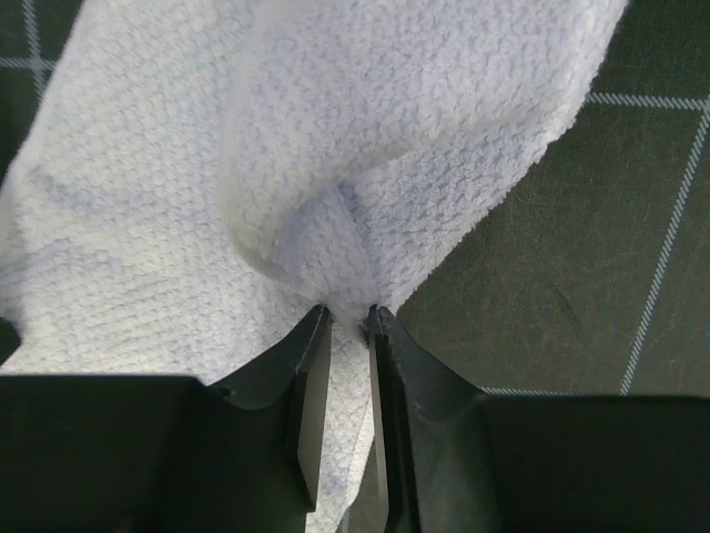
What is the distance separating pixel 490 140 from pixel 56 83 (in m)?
0.139

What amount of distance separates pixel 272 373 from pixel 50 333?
4.92 inches

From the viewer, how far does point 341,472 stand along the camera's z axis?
0.571ft

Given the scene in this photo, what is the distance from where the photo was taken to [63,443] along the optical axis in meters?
0.031

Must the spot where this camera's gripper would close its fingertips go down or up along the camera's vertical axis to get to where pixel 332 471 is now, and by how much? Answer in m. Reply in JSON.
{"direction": "down", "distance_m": 0.064}

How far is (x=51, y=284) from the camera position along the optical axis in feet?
0.517

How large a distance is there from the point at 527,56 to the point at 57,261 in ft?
0.561

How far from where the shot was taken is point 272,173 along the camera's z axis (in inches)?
5.26

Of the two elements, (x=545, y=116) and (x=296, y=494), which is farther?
(x=545, y=116)

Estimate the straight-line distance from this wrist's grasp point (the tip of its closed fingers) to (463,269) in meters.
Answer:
0.044

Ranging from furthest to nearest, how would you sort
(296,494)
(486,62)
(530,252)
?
1. (530,252)
2. (486,62)
3. (296,494)

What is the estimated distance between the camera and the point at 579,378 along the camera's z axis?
166 millimetres

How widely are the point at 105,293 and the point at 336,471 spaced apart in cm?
11.2

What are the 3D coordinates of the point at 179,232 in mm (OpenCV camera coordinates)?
(-61, -12, 150)

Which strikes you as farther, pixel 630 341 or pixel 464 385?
pixel 630 341

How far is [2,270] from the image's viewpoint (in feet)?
0.517

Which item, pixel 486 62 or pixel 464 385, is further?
pixel 486 62

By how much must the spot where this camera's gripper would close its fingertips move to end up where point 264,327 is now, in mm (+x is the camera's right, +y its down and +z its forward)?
(-31, 4, 8)

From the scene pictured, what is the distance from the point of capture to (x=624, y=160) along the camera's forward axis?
141mm

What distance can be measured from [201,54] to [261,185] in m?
0.044

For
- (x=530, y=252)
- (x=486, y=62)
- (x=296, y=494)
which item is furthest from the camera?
(x=530, y=252)

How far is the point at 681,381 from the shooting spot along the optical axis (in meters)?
0.165

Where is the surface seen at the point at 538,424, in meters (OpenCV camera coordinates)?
(0.013, 0.012, 0.032)

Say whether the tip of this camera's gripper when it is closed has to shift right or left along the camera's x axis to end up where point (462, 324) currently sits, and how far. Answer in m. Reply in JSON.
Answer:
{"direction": "right", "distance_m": 0.042}

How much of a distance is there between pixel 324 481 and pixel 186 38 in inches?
6.54

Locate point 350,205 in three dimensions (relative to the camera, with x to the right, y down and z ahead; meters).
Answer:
(-0.002, -0.020, 0.143)

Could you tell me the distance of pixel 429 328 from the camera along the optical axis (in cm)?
16.2
